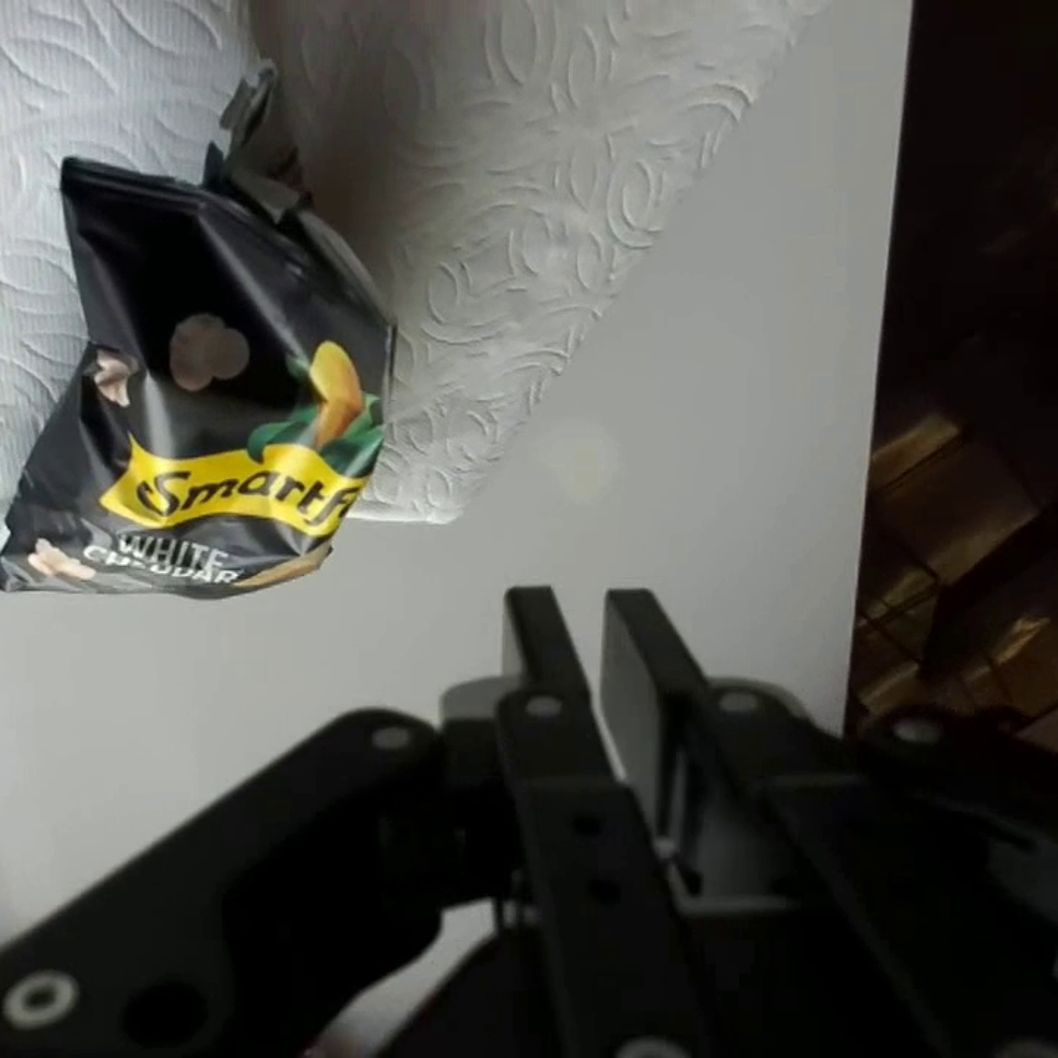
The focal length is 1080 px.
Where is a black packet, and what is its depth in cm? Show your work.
Position in the image: (206, 450)
Endpoints: (86, 318), (387, 383)
Apparent size = sqrt((387 - 86)**2 + (383 - 318)**2) = 308 px
Actual size ~ 6.5 cm
Depth = focal length * actual size / apparent size = 1080 * 6.5 / 308 = 22.8 cm
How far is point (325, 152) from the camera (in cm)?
29.5
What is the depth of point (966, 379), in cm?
234.8
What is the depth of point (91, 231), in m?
0.208
